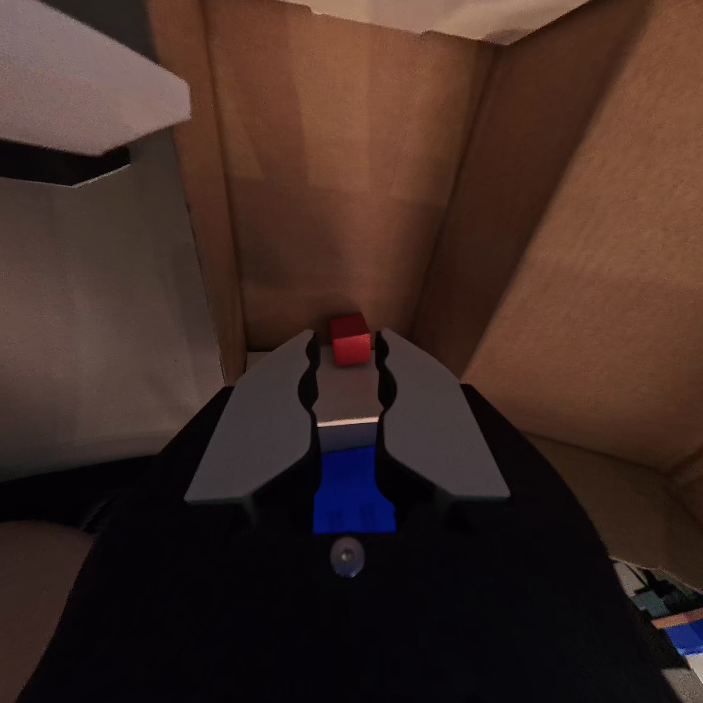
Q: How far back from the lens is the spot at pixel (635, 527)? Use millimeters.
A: About 121 mm
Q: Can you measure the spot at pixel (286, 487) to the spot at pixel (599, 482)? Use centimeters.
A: About 14.4 cm
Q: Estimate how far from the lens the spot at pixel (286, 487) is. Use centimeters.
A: About 6.8 cm
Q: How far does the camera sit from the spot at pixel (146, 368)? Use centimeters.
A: About 16.7 cm
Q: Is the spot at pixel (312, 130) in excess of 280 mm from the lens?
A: No
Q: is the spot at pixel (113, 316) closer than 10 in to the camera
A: Yes
